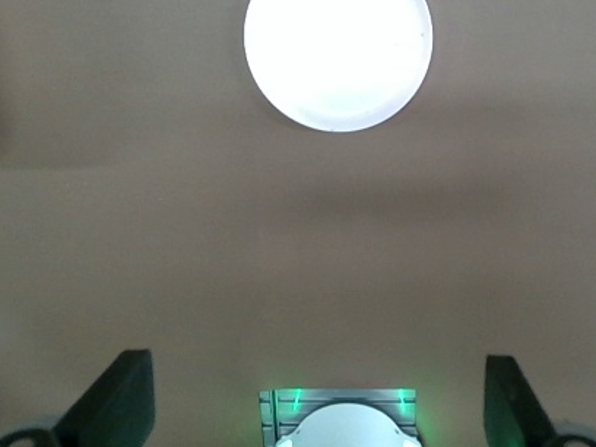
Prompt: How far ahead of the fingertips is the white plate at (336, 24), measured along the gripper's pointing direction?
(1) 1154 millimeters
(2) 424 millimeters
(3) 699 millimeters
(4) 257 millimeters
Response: 2

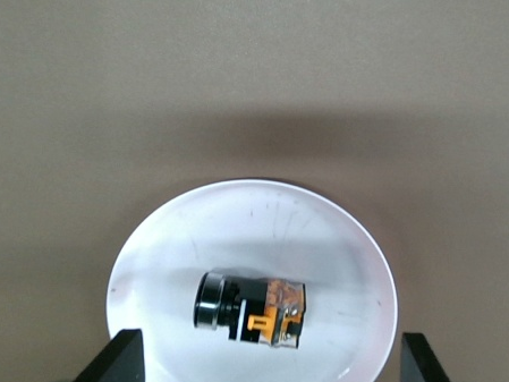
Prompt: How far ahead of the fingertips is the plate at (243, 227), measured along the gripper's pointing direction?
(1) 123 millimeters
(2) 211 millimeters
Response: 1

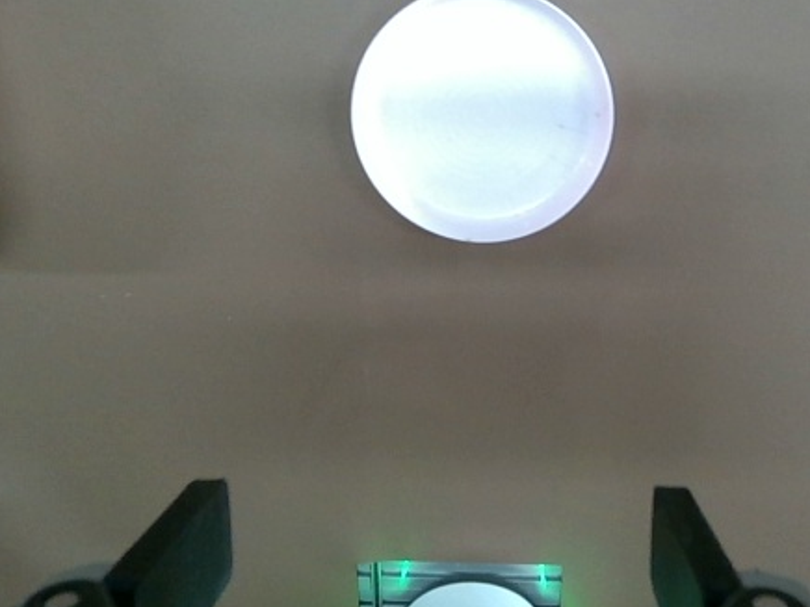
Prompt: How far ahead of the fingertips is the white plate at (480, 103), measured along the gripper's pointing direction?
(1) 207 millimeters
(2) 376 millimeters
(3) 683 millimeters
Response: 2

